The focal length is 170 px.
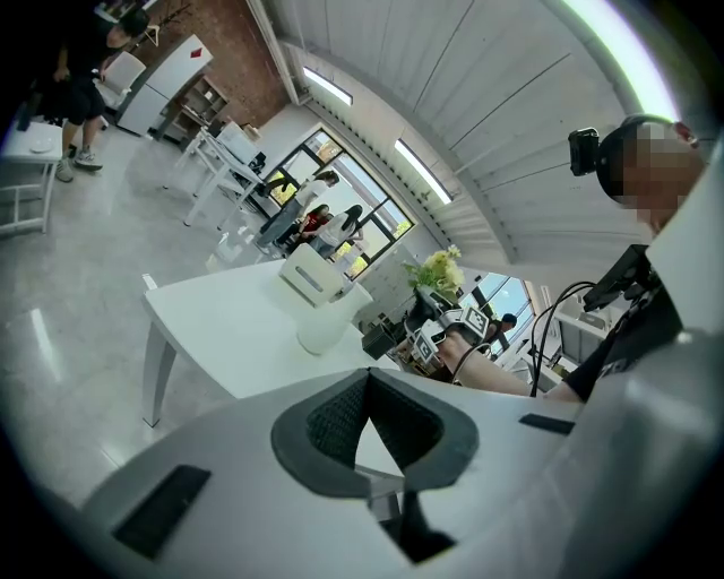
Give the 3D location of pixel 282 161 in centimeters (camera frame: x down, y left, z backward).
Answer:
(-289.6, 192.0, -320.0)

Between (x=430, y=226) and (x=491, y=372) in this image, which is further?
(x=430, y=226)

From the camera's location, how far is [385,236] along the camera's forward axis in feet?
13.171

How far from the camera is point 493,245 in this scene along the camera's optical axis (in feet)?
8.772

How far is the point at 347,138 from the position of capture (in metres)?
3.239

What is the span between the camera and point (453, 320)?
32.2cm

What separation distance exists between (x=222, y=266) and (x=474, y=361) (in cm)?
203.5

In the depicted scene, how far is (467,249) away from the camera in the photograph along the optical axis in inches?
140.84

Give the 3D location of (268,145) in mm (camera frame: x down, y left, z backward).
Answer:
(-3297, 2257, -2991)

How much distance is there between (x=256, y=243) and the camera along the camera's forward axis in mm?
2330

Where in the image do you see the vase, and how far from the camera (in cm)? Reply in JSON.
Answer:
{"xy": [321, 329], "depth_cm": 39.0}

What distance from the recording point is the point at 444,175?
92.64 inches

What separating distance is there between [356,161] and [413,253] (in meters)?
2.666

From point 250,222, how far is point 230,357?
331.7 cm

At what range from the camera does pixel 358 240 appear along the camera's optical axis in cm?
335.5

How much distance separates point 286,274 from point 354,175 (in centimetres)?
410.5

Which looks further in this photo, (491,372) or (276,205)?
(276,205)

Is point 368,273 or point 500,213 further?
point 368,273
